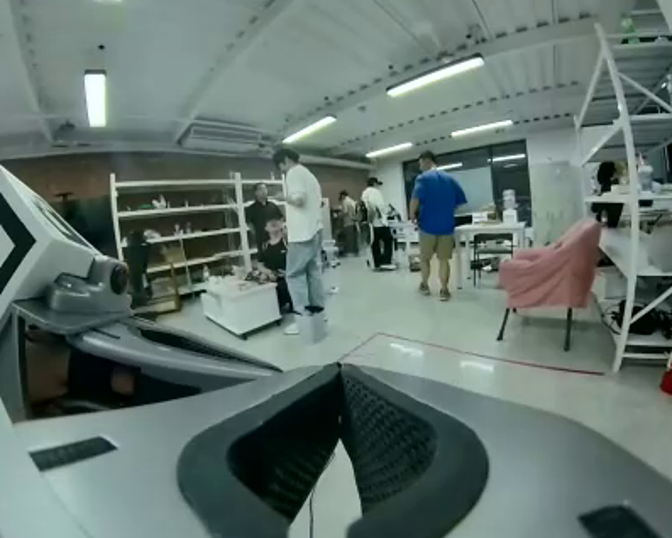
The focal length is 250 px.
Operator: Distance of the point at (339, 63) from the lens? Give it in meters. Tell me briefly.
Robot: 2.50 m or so.
Operator: Is the point at (153, 70) more distant from the camera than 1.2 m? (Y/N)
Robot: Y
Operator: distance the point at (232, 112) and the point at (339, 63)
Give it in meters. Tell me briefly.
Robot: About 1.89 m.
Operator: Quick sanity check: the point at (339, 224) more than 3 m out from the camera? (Y/N)
Robot: Y
Operator: What's the z-distance of the point at (376, 151) from the camera? Give it in meters. Tell me briefly.
Robot: Somewhere near 5.25 m.
Operator: Guess how far the point at (523, 317) is from the lens. Give it in meters. Tell me briefly.
Robot: About 1.92 m.
Operator: What distance is the point at (256, 340) from the camera at? Give it in meters. Tell me briefly.
Robot: 2.24 m, roughly.
